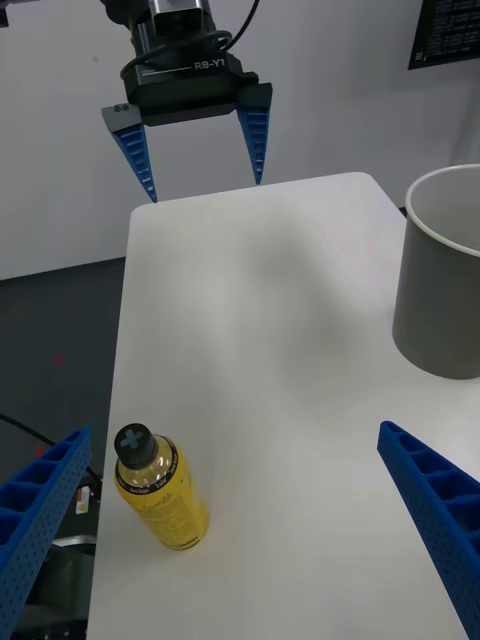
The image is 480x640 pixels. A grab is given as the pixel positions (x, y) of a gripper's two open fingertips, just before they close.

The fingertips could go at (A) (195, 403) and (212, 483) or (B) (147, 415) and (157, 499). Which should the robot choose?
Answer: B

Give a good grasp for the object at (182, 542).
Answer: [[98, 472], [180, 427]]

